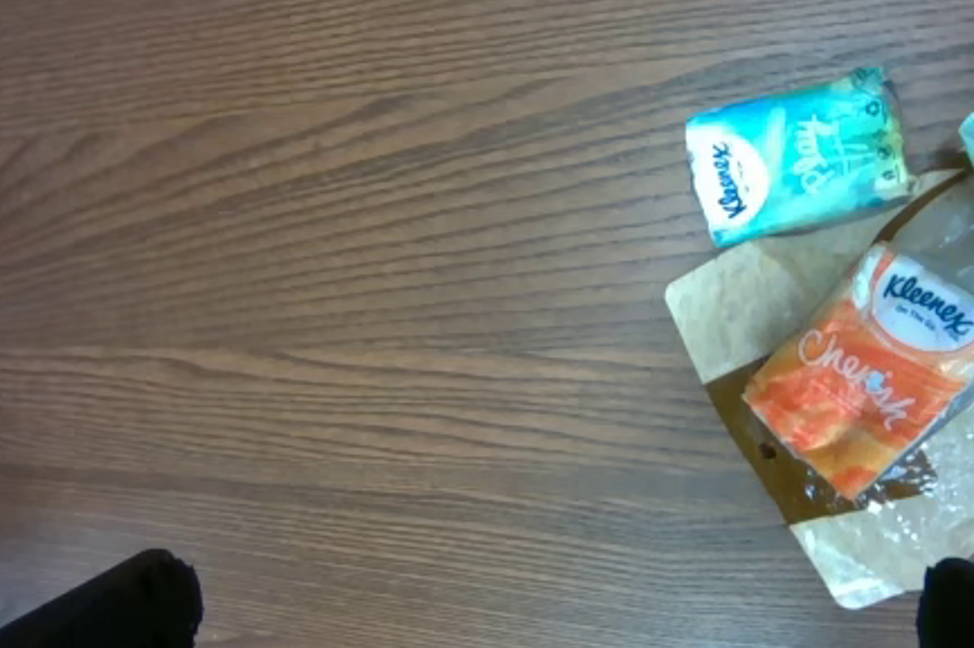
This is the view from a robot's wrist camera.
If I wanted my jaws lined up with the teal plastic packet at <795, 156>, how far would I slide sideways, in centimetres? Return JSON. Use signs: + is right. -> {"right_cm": 7.9}
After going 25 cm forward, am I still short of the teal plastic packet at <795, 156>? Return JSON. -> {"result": false}
